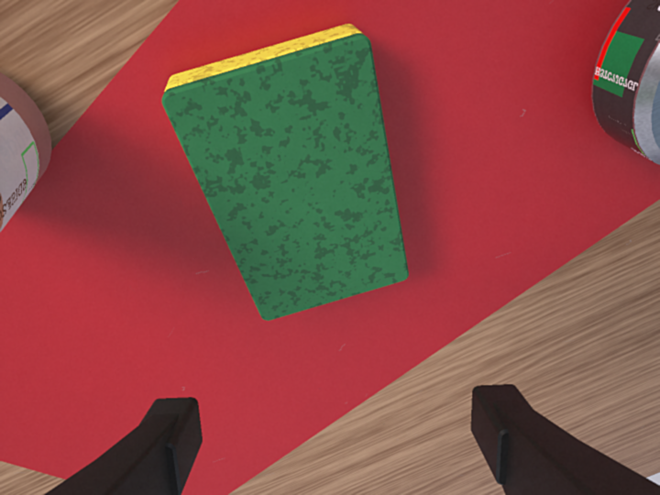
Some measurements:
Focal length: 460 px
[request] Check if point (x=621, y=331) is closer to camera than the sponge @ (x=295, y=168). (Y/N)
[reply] N
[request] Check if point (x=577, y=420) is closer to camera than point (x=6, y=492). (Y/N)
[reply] N
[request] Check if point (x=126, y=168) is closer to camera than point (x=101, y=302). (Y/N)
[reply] Y
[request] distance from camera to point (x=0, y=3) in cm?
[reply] 15.2
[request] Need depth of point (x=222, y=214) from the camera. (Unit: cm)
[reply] 18.3
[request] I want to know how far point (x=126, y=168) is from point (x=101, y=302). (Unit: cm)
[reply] 7.6
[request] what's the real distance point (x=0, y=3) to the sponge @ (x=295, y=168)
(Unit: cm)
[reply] 11.2
